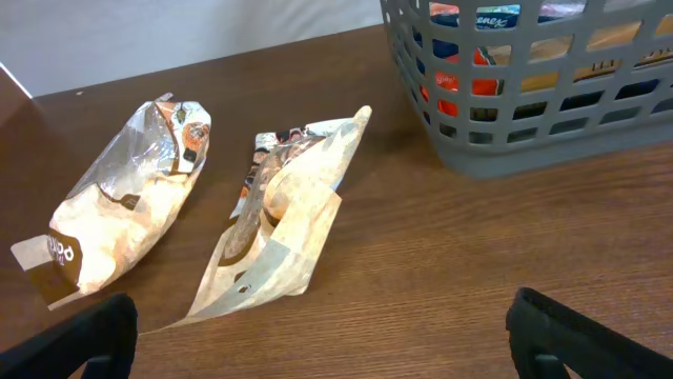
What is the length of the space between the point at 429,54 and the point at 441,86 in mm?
25

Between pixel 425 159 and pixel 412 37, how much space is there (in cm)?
11.6

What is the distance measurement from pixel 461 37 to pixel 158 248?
11.50 inches

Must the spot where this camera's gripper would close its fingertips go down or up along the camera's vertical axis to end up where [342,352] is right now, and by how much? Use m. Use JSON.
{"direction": "down", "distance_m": 0.068}

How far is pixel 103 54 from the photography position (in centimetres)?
57.0

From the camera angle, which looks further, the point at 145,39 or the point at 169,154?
the point at 145,39

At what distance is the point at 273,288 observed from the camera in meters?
0.209

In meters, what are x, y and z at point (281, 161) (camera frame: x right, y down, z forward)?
(-0.045, -0.023, 0.272)

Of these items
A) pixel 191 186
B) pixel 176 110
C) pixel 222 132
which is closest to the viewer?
pixel 176 110

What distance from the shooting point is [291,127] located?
39.8cm

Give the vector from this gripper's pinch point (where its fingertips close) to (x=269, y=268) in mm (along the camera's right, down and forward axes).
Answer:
(-39, 12, 106)

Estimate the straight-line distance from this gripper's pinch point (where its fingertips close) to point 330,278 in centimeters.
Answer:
16.0

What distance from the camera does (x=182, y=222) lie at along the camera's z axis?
0.323 metres

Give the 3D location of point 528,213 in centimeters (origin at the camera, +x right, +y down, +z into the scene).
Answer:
(14.6, 1.7, 25.9)

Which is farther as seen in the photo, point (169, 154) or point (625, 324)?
point (169, 154)

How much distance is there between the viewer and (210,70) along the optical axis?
0.557m

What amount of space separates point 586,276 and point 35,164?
2.027 feet

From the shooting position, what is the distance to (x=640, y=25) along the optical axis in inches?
7.29

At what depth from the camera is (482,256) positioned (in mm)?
242

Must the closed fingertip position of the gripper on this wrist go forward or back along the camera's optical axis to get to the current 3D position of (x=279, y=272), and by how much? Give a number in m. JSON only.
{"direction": "forward", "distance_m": 0.109}

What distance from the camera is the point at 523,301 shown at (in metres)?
0.093

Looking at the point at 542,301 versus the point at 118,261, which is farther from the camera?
the point at 118,261

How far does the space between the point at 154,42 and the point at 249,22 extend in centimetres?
16.5

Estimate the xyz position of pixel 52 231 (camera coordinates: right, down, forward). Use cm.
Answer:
(-23.2, 3.3, 27.4)

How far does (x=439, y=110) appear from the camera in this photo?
0.825ft

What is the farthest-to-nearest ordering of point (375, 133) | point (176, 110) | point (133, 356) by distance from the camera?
point (375, 133) > point (176, 110) > point (133, 356)

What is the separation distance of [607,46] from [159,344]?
0.344m
